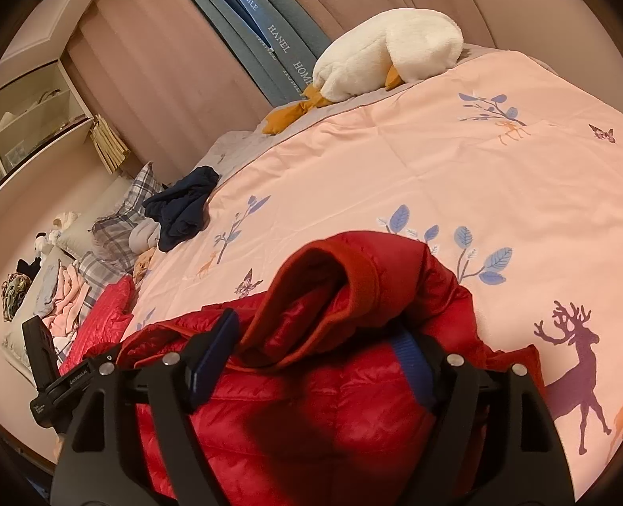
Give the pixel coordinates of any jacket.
(312, 411)
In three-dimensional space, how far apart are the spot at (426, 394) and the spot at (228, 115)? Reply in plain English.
The segment joining the spot at (426, 394) and the spot at (228, 115) has a length of 148.3 cm.
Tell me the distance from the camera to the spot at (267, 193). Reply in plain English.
The z-distance from the camera to the spot at (267, 193) is 57.0 cm.
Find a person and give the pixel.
I don't see a person.
